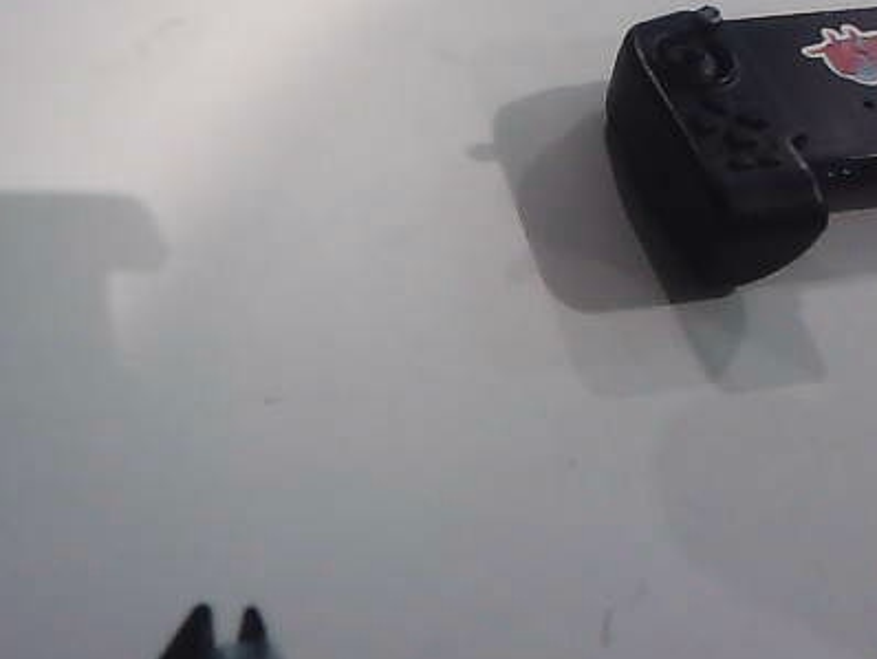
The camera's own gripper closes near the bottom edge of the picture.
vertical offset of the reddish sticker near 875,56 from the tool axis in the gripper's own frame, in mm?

44 millimetres down.

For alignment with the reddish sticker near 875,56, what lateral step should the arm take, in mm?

220 millimetres right.

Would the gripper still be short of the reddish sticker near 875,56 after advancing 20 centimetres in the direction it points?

Yep.

